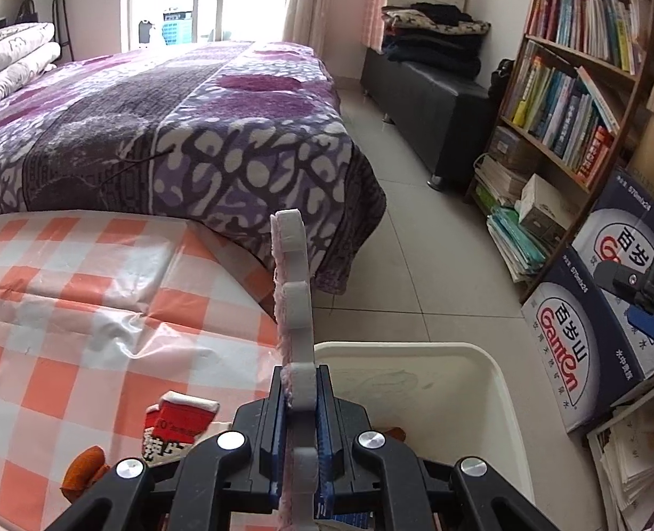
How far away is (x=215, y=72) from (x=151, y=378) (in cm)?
76.9

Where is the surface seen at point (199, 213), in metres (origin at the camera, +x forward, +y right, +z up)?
(0.430, -0.176, 0.075)

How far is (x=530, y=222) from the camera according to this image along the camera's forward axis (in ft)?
2.423

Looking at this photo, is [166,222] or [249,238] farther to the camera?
[249,238]

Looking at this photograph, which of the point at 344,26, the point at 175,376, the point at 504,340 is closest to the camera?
the point at 175,376

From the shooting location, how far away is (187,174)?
41.3 cm

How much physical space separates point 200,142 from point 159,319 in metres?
0.255

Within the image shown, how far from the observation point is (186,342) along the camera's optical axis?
274 millimetres

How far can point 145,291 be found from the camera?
1.005 ft

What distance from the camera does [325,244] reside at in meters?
0.478

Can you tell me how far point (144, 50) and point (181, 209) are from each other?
1.510 meters

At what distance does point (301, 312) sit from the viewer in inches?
4.31

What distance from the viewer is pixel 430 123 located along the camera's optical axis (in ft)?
3.628

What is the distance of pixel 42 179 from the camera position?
14.51 inches

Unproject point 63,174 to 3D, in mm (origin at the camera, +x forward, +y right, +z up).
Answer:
(375, -403, 156)

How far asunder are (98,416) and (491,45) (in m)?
1.911

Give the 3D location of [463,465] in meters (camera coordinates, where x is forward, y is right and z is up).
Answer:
(0.062, 0.033, -0.046)

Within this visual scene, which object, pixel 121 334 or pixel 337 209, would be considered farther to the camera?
pixel 337 209

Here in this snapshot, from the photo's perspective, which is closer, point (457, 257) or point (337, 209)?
point (337, 209)

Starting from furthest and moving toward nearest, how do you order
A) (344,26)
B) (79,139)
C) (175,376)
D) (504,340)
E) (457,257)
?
(344,26) → (457,257) → (504,340) → (79,139) → (175,376)

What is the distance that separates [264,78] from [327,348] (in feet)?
2.082

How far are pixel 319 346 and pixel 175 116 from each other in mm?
417

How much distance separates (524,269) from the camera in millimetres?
750
